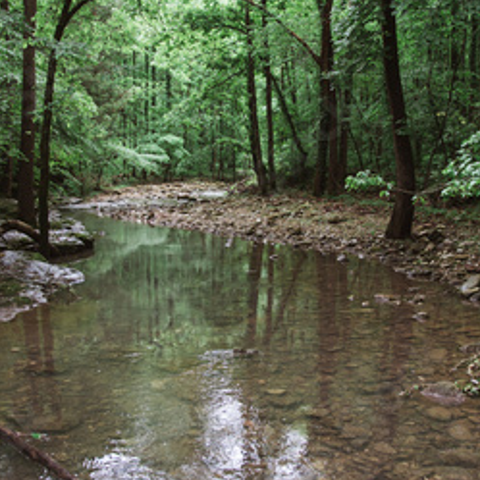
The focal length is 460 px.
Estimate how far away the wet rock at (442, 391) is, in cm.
371.9
